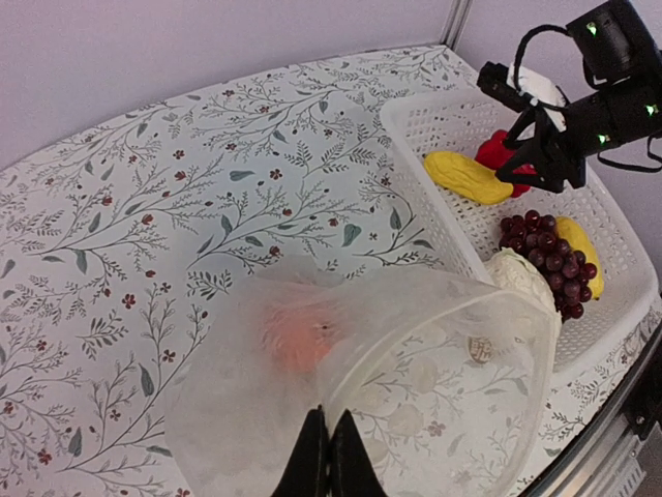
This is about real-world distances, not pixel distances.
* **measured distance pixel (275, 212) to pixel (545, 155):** 30 cm
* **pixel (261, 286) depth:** 36 cm
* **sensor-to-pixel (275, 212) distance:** 41 cm
